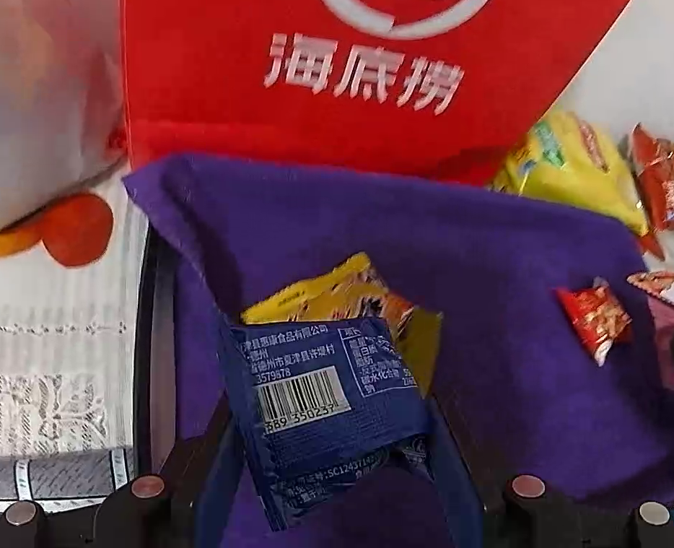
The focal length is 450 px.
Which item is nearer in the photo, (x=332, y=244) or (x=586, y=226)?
(x=332, y=244)

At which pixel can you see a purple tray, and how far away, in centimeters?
(489, 257), 26.2 centimeters

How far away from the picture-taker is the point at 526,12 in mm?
167

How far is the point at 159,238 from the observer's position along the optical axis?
18.7 centimetres

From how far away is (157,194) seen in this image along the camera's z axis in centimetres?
18.0

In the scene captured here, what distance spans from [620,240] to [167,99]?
0.317 m

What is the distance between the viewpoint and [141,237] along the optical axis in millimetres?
216

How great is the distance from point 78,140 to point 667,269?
19.57 inches

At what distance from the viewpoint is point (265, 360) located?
0.105 m

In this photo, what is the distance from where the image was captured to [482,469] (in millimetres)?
78

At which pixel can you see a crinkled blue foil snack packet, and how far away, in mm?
(323, 409), 101 mm

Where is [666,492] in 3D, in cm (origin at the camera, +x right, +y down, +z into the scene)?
(19.1, 12.4, 18.0)

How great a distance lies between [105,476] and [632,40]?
0.531 meters

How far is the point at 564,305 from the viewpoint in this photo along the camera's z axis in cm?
25.0

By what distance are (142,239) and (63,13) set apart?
12.6cm

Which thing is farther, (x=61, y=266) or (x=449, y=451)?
(x=61, y=266)

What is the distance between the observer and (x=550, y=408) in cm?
22.0

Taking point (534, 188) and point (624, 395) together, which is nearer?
point (624, 395)

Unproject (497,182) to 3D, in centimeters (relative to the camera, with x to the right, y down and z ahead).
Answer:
(11.7, -6.7, 30.5)
